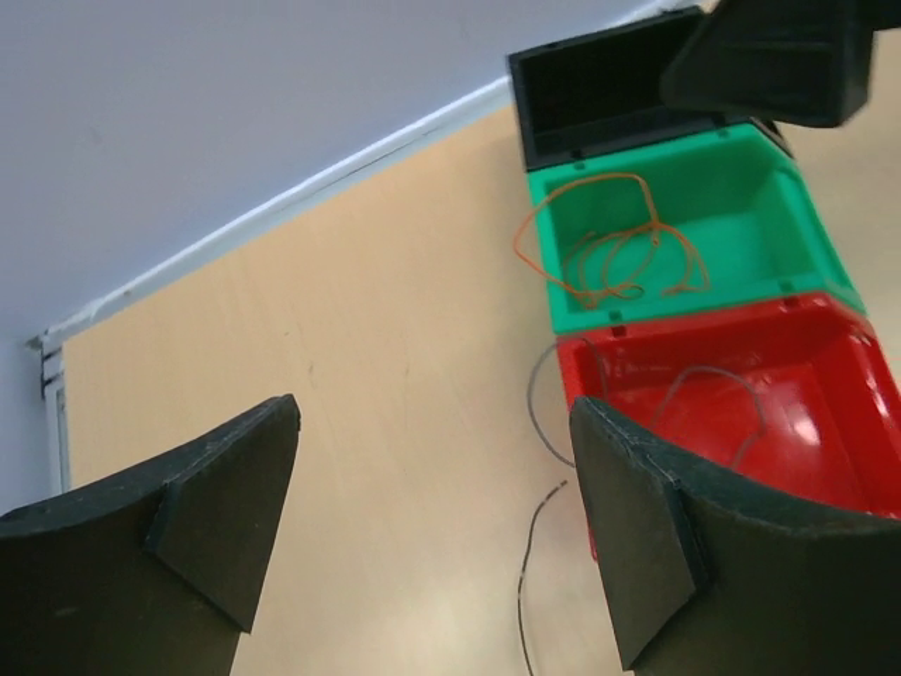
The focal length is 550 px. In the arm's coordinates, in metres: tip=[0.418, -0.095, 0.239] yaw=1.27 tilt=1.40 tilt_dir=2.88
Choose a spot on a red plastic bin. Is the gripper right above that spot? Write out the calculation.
Red plastic bin: at (808, 355)
Spot straight below the gripper: (535, 541)
Error right in the picture ≈ 0.172 m
Error up in the picture ≈ 0.092 m
Picture right, in the arm's axes = (cos(yaw), sin(yaw)) = (cos(1.27), sin(1.27)) = (0.296, 0.955)
Picture up, in the arm's axes = (-sin(yaw), cos(yaw)) = (-0.955, 0.296)
Move = error right × picture right + error up × picture up = 0.172 × (0.296, 0.955) + 0.092 × (-0.955, 0.296) = (-0.037, 0.191) m
Target = tip + move = (0.418, -0.095) + (-0.037, 0.191) = (0.381, 0.096) m
Distance to move = √((-0.037)² + 0.191²) = 0.195 m
Lined up (within 0.02 m)? 0.195 ≥ 0.02, so no
